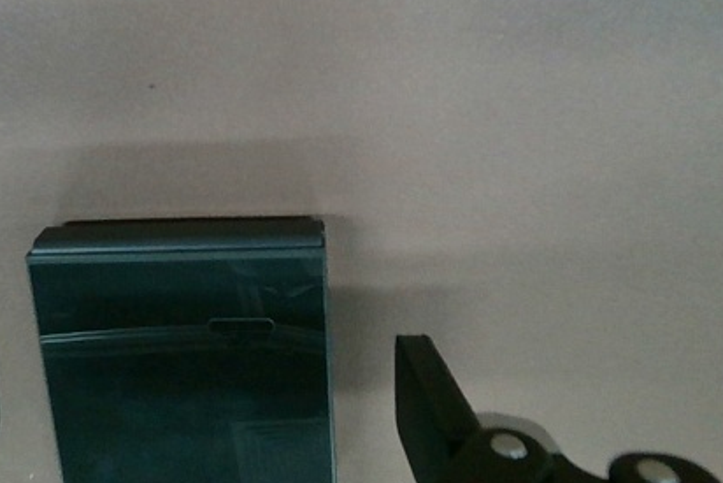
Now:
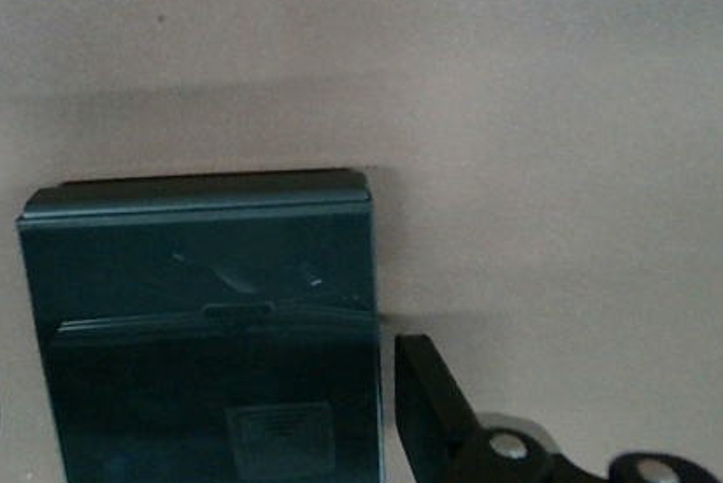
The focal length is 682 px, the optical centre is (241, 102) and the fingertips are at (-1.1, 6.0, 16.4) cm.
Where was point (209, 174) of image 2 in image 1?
[192, 217]
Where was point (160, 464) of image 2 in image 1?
[144, 468]
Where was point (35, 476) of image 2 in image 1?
[37, 476]
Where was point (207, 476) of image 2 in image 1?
[186, 480]
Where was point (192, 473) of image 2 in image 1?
[172, 477]
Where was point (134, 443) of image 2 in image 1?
[121, 448]
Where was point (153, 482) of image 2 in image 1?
out of view
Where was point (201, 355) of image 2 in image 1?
[183, 370]
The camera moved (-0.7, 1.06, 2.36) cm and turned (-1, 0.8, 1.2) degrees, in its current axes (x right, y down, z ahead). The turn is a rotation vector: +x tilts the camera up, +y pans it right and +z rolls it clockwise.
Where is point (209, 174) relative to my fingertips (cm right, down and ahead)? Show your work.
Match in image 1: (192, 217)
Lens distortion: small
Corrected for the turn = (192, 217) rotated by (1, -0.8, -1.2) degrees = (185, 206)
Parallax in y = 206 - 174 = 32 px
Pixels from centre = 206 - 102 = 104 px
Depth = (focal length * move down - pixels from centre * move ahead) / parallax = (682 * 1.06 - 104 * 2.36) / 32 = (722.92 - 245.44) / 32 = 477.48 / 32 = 14.9 cm
Right of the camera = (x - centre x) * depth / focal length = (209 - 241) * 14.9 / 682 = -0.7 cm
Down from the camera = (y - centre y) * depth / focal length = (174 - 102) * 14.9 / 682 = 1.6 cm
Offset = (right, down, depth) - fingertips = (-0.7, 1.6, 14.9) - (-1.1, 6.0, 16.4) = (0.4, -4.4, -1.5) cm
Is that point where the fingertips would close? no
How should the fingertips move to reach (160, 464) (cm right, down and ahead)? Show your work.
Match in image 1: (144, 468)
Lens distortion: small
Corrected for the turn = (144, 468) rotated by (1, -0.8, -1.2) degrees = (143, 456)
Parallax in x = 143 - 160 = -17 px
Pixels from centre = 143 - 241 = -98 px
Depth = (focal length * move right - pixels from centre * move ahead) / parallax = (682 * (-0.7) - (-98) * 2.36) / (-17) = (-477.4 - (-231.28)) / (-17) = -246.12 / (-17) = 14.5 cm
Right of the camera = (x - centre x) * depth / focal length = (160 - 241) * 14.5 / 682 = -1.7 cm
Down from the camera = (y - centre y) * depth / focal length = (464 - 102) * 14.5 / 682 = 7.7 cm
Offset = (right, down, depth) - fingertips = (-1.7, 7.7, 14.5) - (-1.1, 6.0, 16.4) = (-0.6, 1.7, -1.9) cm
Is that point where the fingertips would close? maybe
